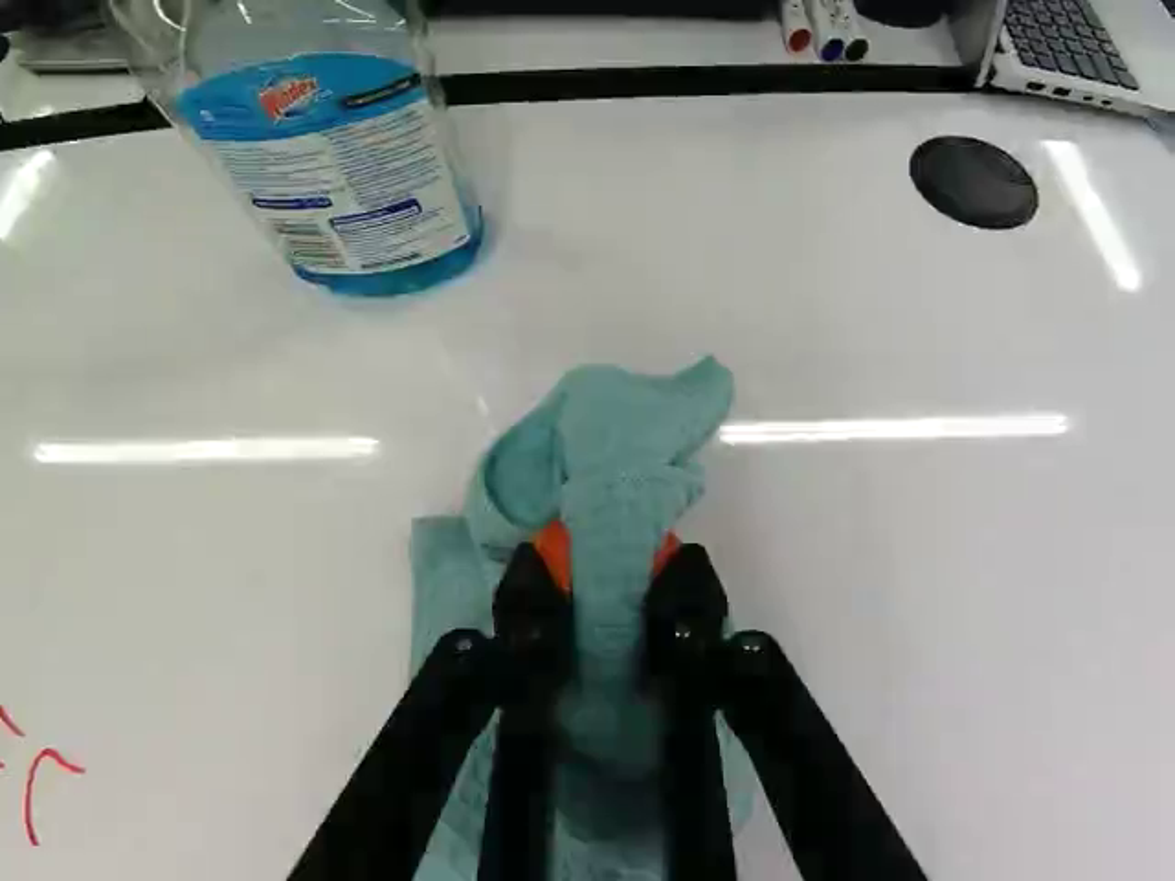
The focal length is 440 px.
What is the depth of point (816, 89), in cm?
33.0
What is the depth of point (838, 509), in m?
0.22
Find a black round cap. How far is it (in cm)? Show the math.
Pixel: (972, 182)
Edges: (914, 152), (1034, 212)
Span in the image = √((1034 − 914)² + (212 − 152)²) = 134 px
Physical span ≈ 9.0 cm
Depth = focal length × physical span ÷ span in the image = 440 × 9.0 ÷ 134 = 29.6 cm
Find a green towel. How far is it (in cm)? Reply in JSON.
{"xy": [625, 459], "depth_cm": 15.3}
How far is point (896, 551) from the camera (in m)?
0.21
